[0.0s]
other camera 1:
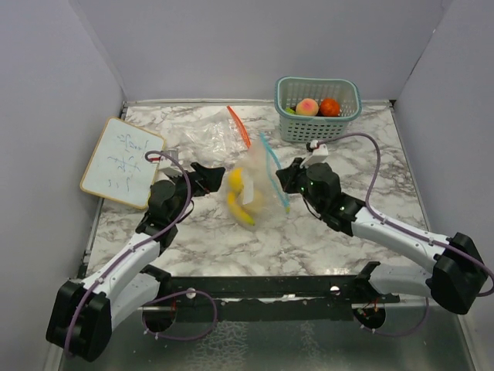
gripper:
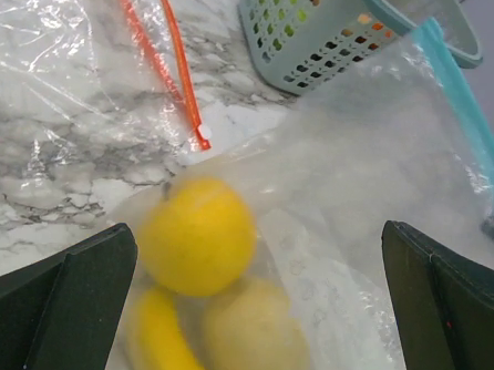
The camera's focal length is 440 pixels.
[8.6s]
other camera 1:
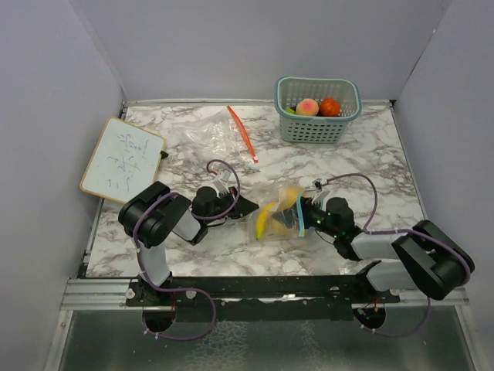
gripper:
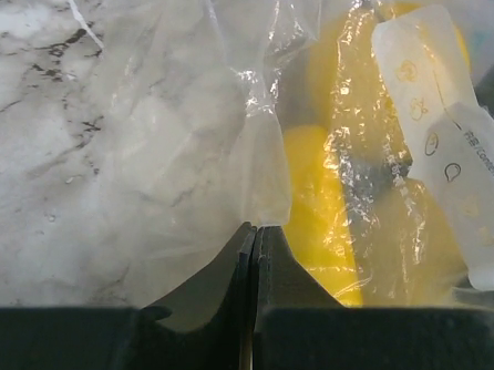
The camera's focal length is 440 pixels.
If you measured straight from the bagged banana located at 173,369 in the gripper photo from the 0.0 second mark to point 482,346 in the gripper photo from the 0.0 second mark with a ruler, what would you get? 223 mm.
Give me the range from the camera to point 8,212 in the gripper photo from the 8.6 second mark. 123 mm.
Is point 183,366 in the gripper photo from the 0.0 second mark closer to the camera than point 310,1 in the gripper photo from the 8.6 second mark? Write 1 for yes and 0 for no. 0
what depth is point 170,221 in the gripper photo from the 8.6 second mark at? 165 mm.
